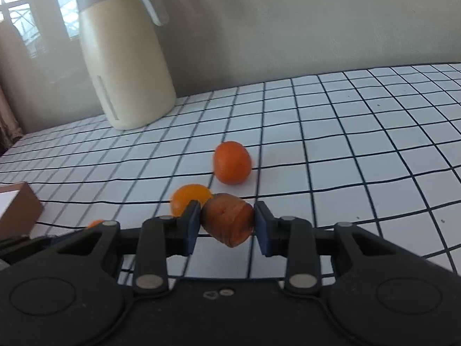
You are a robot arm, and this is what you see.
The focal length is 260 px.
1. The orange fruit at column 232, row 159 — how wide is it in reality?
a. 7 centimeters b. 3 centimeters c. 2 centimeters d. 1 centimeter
b
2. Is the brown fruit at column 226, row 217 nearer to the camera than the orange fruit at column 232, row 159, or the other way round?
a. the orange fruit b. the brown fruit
b
